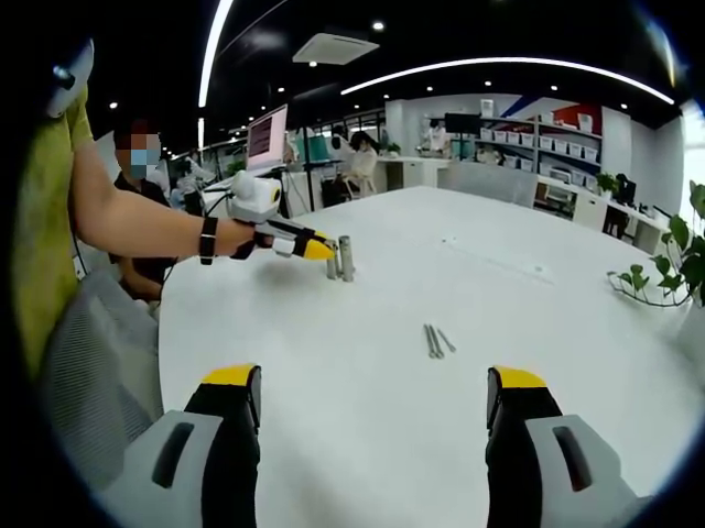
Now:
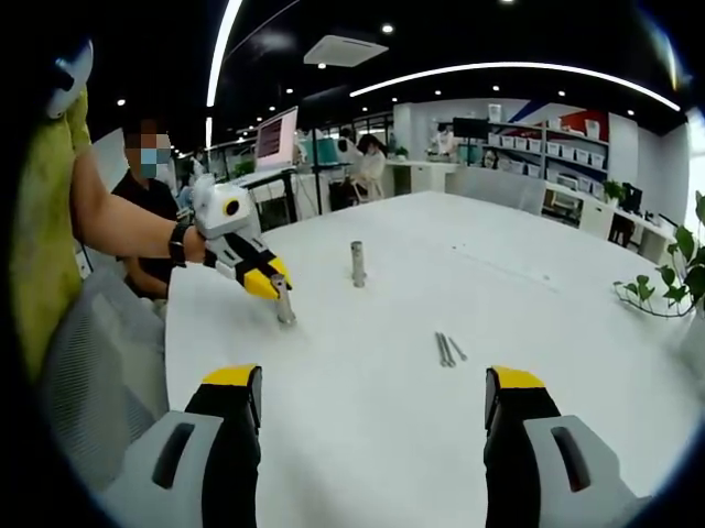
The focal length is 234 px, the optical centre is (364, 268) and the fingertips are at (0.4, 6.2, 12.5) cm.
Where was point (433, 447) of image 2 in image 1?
[425, 442]
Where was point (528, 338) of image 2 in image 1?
[520, 330]
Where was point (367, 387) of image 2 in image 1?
[356, 382]
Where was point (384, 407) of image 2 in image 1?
[374, 401]
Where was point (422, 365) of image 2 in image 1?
[413, 360]
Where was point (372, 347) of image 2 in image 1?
[361, 341]
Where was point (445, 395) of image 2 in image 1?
[435, 388]
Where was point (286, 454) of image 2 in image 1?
[286, 453]
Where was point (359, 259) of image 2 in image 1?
[347, 253]
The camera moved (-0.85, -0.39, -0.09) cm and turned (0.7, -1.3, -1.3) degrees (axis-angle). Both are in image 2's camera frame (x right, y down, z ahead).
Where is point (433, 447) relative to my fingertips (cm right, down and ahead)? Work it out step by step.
Match in image 1: (425, 442)
Lens distortion: too large to triangulate
Estimated depth ≈ 14.8 cm
Right of the camera ≈ 5.8 cm
Down from the camera ≈ 15.2 cm
Offset = (right, down, depth) - fingertips = (5.8, 15.2, 14.8) - (0.4, 6.2, 12.5) = (5.4, 9.0, 2.3) cm
Is that point where the fingertips would close? no
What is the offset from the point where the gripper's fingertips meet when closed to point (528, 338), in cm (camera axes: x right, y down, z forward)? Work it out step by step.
Match in image 1: (520, 330)
Lens distortion: too large to triangulate
Estimated depth ≈ 24.2 cm
Right of the camera ≈ 21.5 cm
Down from the camera ≈ 9.3 cm
Offset = (right, down, depth) - fingertips = (21.5, 9.3, 24.2) - (0.4, 6.2, 12.5) = (21.1, 3.1, 11.7) cm
Is that point where the fingertips would close? no
